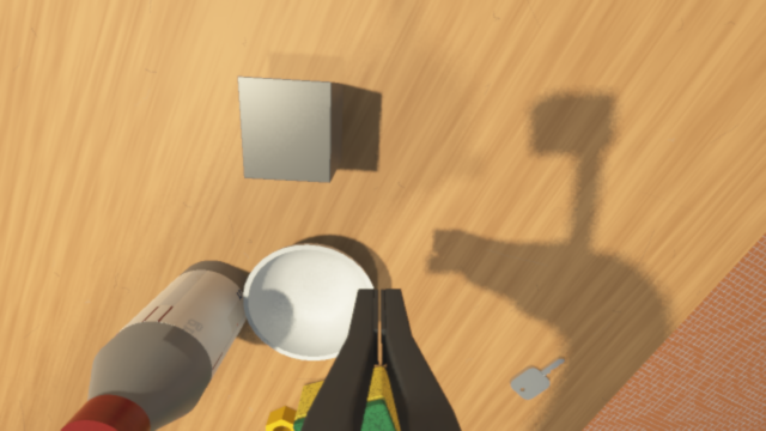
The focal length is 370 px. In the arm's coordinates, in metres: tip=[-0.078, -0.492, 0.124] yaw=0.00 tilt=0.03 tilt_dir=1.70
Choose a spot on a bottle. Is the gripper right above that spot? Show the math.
Bottle: pixel (165, 353)
Where the gripper would land: (379, 218)
Error right in the picture ≈ -0.102 m
Error up in the picture ≈ -0.037 m
Picture right, in the arm's axes = (cos(yaw), sin(yaw)) = (cos(0.00), sin(0.00)) = (1.000, 0.000)
Picture up, in the arm's axes = (-sin(yaw), cos(yaw)) = (0.000, 1.000)
Move = error right × picture right + error up × picture up = -0.102 × (1.000, 0.000) + (-0.037) × (0.000, 1.000) = (-0.102, -0.037) m
Target = tip + move = (-0.078, -0.492) + (-0.102, -0.037) = (-0.180, -0.529) m
Length of the move = √((-0.102)² + (-0.037)²) = 0.109 m
Lined up (within 0.02 m)? 0.109 ≥ 0.02, so no
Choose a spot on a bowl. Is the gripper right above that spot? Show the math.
Bowl: pixel (304, 299)
Where the gripper would land: (379, 218)
Error right in the picture ≈ -0.053 m
Error up in the picture ≈ -0.059 m
Picture right, in the arm's axes = (cos(yaw), sin(yaw)) = (cos(0.00), sin(0.00)) = (1.000, 0.000)
Picture up, in the arm's axes = (-sin(yaw), cos(yaw)) = (0.000, 1.000)
Move = error right × picture right + error up × picture up = -0.053 × (1.000, 0.000) + (-0.059) × (0.000, 1.000) = (-0.053, -0.059) m
Target = tip + move = (-0.078, -0.492) + (-0.053, -0.059) = (-0.131, -0.551) m
Length of the move = √((-0.053)² + (-0.059)²) = 0.079 m
Lined up (within 0.02 m)? 0.079 ≥ 0.02, so no
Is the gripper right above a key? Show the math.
Key: pixel (533, 380)
Where the gripper would land: (379, 218)
Error right in the picture ≈ 0.119 m
Error up in the picture ≈ -0.134 m
Picture right, in the arm's axes = (cos(yaw), sin(yaw)) = (cos(0.00), sin(0.00)) = (1.000, 0.000)
Picture up, in the arm's axes = (-sin(yaw), cos(yaw)) = (0.000, 1.000)
Move = error right × picture right + error up × picture up = 0.119 × (1.000, 0.000) + (-0.134) × (0.000, 1.000) = (0.119, -0.134) m
Target = tip + move = (-0.078, -0.492) + (0.119, -0.134) = (0.041, -0.626) m
Length of the move = √(0.119² + (-0.134)²) = 0.179 m
Lined up (within 0.02 m)? 0.179 ≥ 0.02, so no
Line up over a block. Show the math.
Block: pixel (290, 128)
Where the gripper would land: (379, 218)
Error right in the picture ≈ -0.041 m
Error up in the picture ≈ 0.065 m
Picture right, in the arm's axes = (cos(yaw), sin(yaw)) = (cos(0.00), sin(0.00)) = (1.000, 0.000)
Picture up, in the arm's axes = (-sin(yaw), cos(yaw)) = (0.000, 1.000)
Move = error right × picture right + error up × picture up = -0.041 × (1.000, 0.000) + 0.065 × (0.000, 1.000) = (-0.041, 0.065) m
Target = tip + move = (-0.078, -0.492) + (-0.041, 0.065) = (-0.119, -0.427) m
Length of the move = √((-0.041)² + 0.065²) = 0.077 m
Lined up already (within 0.02 m)? 0.077 ≥ 0.02, so no
